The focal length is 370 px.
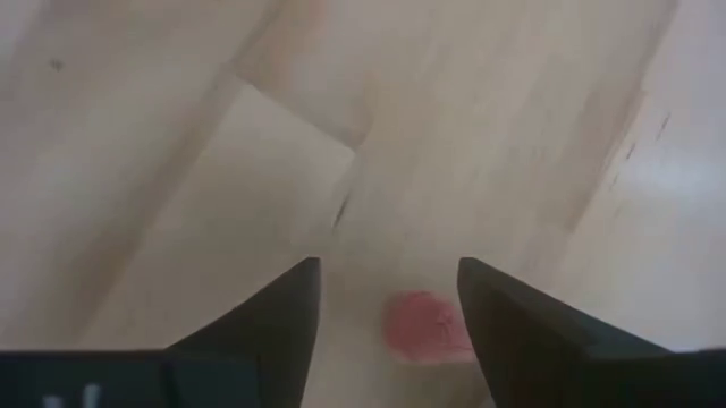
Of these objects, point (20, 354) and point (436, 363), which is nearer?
point (20, 354)

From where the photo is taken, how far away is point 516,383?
0.247 feet

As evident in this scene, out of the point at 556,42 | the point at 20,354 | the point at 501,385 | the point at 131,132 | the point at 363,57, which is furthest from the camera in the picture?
the point at 556,42

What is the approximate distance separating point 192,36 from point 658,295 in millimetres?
216

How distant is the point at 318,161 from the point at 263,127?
0.020 meters

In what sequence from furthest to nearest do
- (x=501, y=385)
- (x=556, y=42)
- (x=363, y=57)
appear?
(x=556, y=42)
(x=363, y=57)
(x=501, y=385)

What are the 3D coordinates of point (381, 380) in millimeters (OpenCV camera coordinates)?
(7, 61, 127)

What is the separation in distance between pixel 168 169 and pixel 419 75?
89mm

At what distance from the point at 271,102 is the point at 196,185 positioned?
3.4 cm

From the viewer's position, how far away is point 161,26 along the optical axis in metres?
0.107

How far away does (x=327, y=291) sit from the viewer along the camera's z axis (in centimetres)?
12.2

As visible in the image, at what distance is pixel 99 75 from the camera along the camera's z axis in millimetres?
103

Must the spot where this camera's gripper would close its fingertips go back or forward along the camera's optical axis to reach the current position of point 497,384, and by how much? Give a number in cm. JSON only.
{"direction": "back", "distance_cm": 2.6}

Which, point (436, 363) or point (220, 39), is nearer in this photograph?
point (220, 39)

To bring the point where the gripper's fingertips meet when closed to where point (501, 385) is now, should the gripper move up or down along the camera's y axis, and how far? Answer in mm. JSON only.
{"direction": "down", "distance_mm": 22}

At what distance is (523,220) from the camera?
0.145 metres

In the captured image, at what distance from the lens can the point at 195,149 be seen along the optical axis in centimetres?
11.0

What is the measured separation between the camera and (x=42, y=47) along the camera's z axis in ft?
0.324

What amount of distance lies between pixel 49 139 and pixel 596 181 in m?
0.194

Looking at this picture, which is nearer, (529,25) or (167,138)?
(167,138)

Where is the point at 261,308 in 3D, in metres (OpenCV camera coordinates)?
(-0.019, 0.020, 0.072)

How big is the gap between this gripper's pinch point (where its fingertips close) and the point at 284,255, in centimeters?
3.6

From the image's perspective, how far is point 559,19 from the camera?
149mm

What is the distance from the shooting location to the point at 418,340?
0.131m

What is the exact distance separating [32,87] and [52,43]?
0.013 meters

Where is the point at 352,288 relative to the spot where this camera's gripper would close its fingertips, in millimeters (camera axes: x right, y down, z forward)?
(-13, 9, 15)

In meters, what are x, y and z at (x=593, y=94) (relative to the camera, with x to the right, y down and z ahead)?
(0.099, -0.048, 0.155)
